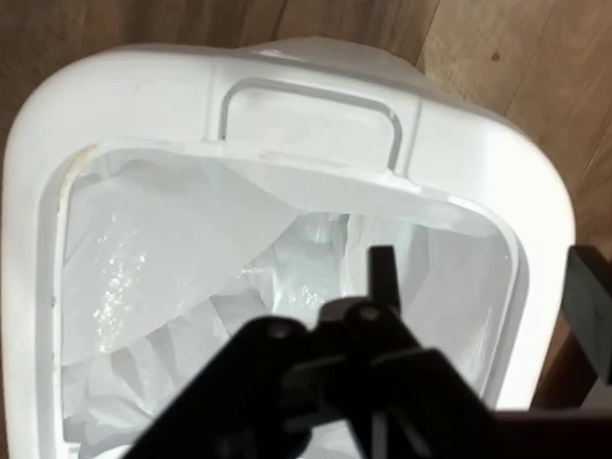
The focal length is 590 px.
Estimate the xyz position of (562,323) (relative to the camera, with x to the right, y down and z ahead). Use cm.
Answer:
(43.4, 16.1, 96.1)

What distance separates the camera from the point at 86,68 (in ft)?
0.988

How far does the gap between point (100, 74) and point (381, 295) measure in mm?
219

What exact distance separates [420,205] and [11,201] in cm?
21.2

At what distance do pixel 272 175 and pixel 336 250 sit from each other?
0.052 m

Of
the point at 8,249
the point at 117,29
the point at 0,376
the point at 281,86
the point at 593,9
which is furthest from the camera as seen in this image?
the point at 0,376

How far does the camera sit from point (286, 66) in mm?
300

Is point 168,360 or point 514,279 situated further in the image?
point 168,360

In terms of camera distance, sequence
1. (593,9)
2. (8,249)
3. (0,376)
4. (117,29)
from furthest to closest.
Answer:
(0,376) > (117,29) > (593,9) > (8,249)

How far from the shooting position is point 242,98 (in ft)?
0.975

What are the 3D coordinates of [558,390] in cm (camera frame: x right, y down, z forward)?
(44.6, 28.6, 100.5)

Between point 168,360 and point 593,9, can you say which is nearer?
point 168,360

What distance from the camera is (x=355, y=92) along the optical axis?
29.5 cm

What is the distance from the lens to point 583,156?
2.802 feet

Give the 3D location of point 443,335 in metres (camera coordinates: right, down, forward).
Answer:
(0.078, 0.061, 0.330)

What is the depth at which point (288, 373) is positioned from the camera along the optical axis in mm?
110

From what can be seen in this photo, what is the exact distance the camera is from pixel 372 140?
29.6cm

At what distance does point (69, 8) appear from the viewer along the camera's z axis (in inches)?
34.08

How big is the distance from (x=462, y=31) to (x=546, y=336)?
23.47 inches

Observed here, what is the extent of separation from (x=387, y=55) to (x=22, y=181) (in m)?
0.563

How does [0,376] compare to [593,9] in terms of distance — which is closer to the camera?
[593,9]

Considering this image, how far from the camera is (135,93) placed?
299 millimetres

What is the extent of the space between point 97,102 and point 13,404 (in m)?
0.197
